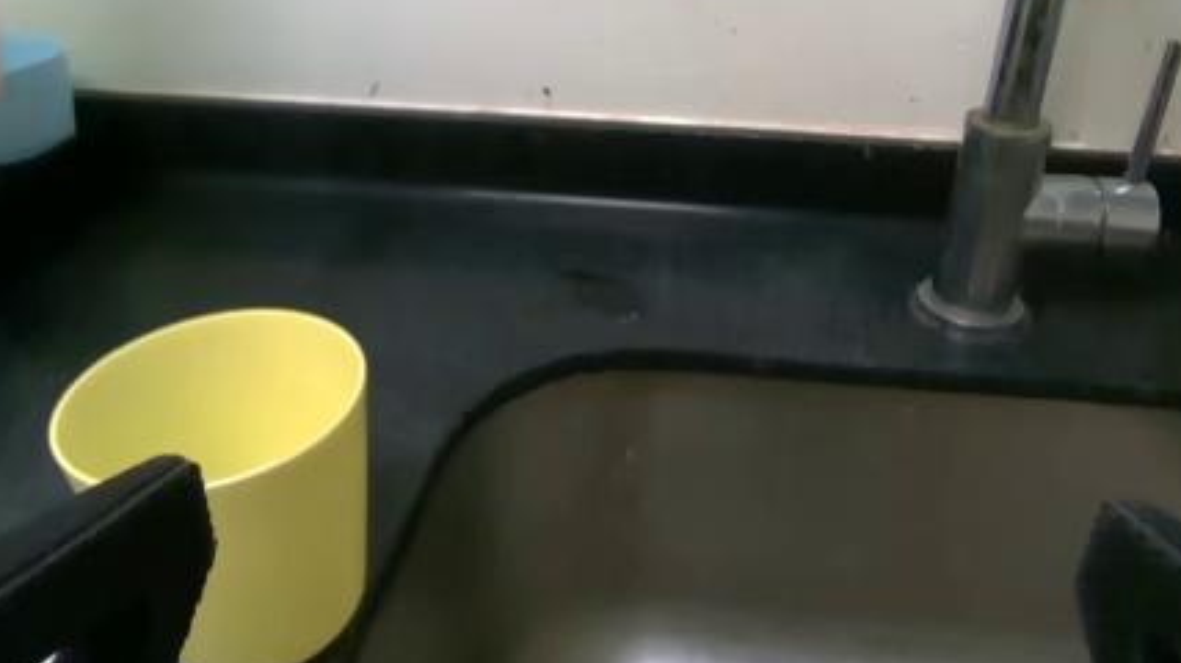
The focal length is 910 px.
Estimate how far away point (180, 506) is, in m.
0.092
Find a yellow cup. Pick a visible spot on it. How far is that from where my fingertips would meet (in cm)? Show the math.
Where the fingertips would meet: at (647, 487), depth ≈ 9.9 cm
Yellow cup: at (235, 390), depth ≈ 27.8 cm
Forward = object depth - fingertip depth = 27.8 - 9.9 = 17.9 cm
Right of the fingertips ≈ -12.6 cm
Down from the fingertips ≈ 2.5 cm
Distance = sqrt(forward^2 + right^2 + down^2) = sqrt(17.9^2 + (-12.6)^2 + 2.5^2) = 22.0 cm
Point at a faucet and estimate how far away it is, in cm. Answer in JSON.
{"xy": [1019, 203], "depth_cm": 40.6}
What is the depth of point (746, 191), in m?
0.527
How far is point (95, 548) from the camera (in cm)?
7.7
